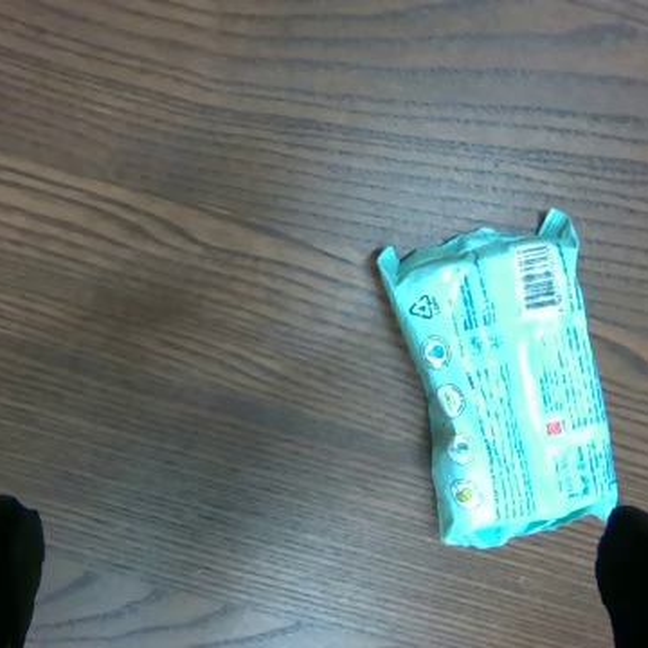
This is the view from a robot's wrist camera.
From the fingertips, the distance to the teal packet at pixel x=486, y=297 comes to 151 millimetres.
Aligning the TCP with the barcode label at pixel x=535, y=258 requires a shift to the right.
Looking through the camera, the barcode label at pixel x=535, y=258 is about 224 millimetres away.
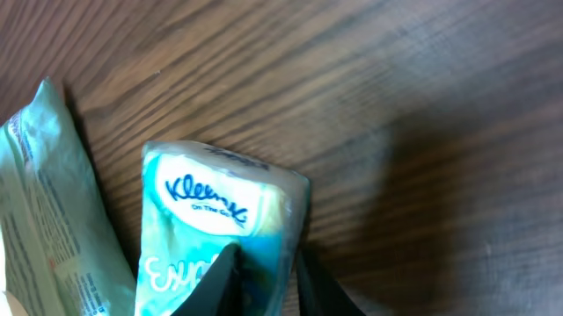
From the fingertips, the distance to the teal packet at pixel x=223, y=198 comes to 29 millimetres.
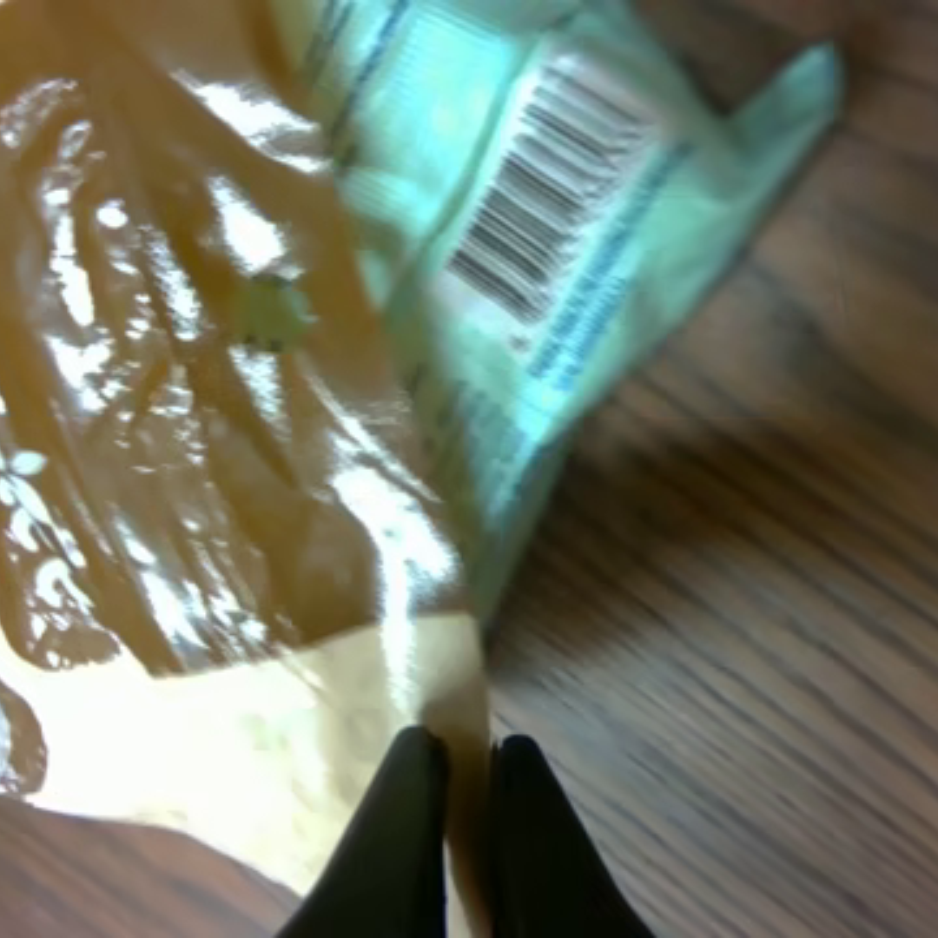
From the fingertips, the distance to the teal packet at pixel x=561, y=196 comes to 63 millimetres.
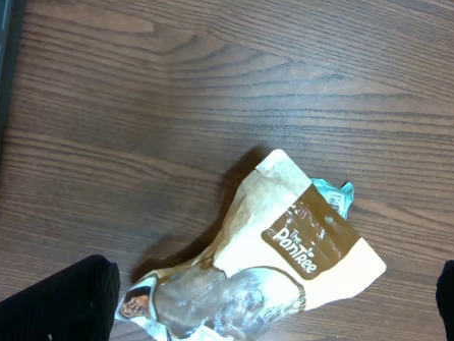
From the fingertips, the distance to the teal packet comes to 244 millimetres.
